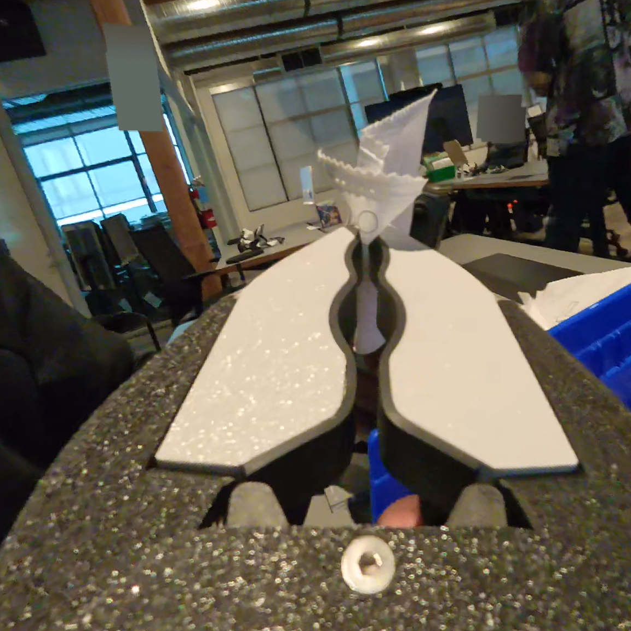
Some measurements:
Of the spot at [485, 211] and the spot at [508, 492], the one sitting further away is the spot at [485, 211].
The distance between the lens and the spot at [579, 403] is 0.07 metres.
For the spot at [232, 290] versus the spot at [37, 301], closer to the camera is the spot at [37, 301].
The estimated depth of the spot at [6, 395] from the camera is 0.37 metres.
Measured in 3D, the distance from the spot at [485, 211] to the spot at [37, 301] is 3.64 metres.
